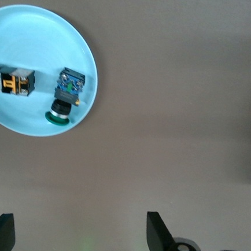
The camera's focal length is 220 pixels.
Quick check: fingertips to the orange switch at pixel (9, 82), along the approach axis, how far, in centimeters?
The orange switch at pixel (9, 82) lies ahead of the gripper tips, along the gripper axis, by 14.5 centimeters.
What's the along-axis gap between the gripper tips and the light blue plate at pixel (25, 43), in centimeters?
Counting only the direction the gripper points, the light blue plate at pixel (25, 43) is ahead of the jaw tips by 15.7 centimeters.
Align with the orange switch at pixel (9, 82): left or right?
Aligning the TCP with the orange switch at pixel (9, 82) requires a shift to the left.
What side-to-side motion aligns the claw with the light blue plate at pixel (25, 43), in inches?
The TCP must translate sideways to align with the light blue plate at pixel (25, 43), by 3.4 inches to the left.
